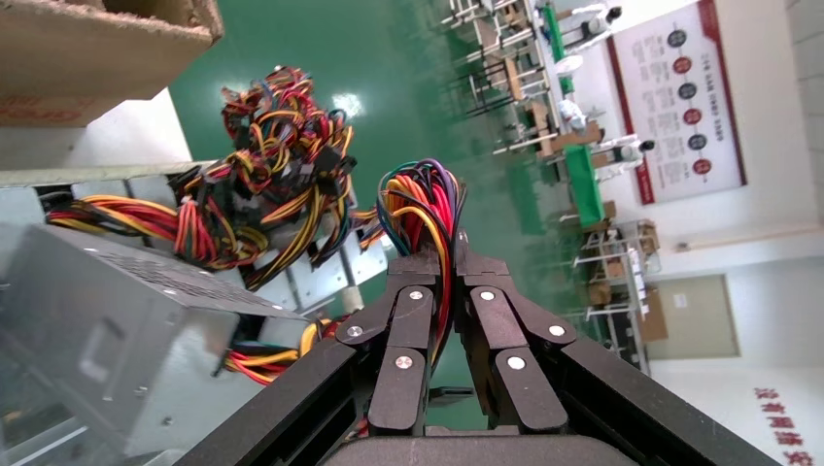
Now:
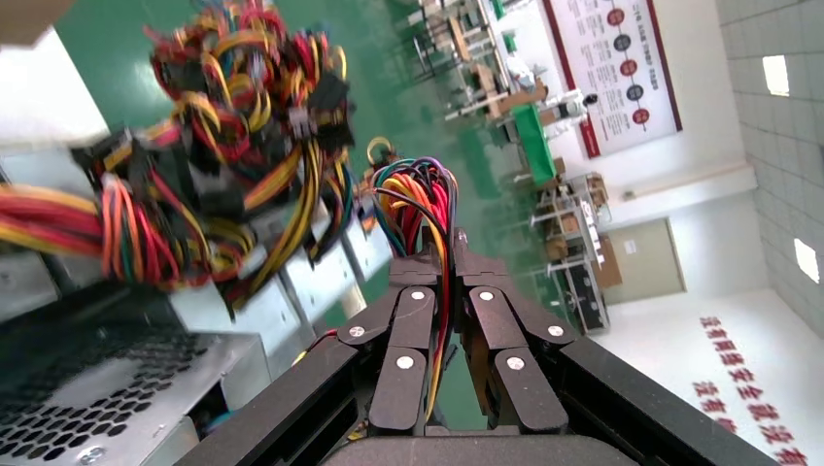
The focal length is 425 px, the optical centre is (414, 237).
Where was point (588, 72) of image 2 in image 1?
[648, 118]
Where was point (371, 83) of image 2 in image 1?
[425, 115]
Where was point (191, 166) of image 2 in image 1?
[234, 192]
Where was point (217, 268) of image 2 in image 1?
[240, 257]
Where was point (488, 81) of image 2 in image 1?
[541, 119]
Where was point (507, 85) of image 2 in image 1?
[557, 126]
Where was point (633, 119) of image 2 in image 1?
[693, 169]
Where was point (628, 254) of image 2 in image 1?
[677, 309]
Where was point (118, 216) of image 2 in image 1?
[187, 218]
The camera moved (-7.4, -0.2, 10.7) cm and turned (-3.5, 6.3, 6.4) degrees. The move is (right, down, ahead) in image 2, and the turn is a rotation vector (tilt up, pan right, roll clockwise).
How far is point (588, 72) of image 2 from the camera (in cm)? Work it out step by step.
In image 1: (648, 118)
Lens distortion: small
Without the rotation = (648, 118) rotated by (3.5, -6.3, -6.4) degrees = (579, 74)
Parallax in x = 579 - 588 = -9 px, too small to triangulate
Depth: about 621.8 cm
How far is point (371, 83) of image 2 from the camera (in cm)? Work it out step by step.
In image 1: (425, 115)
Lens distortion: small
Without the rotation = (425, 115) rotated by (3.5, -6.3, -6.4) degrees = (362, 88)
Parallax in x = 362 - 371 = -9 px, too small to triangulate
Depth: about 291.6 cm
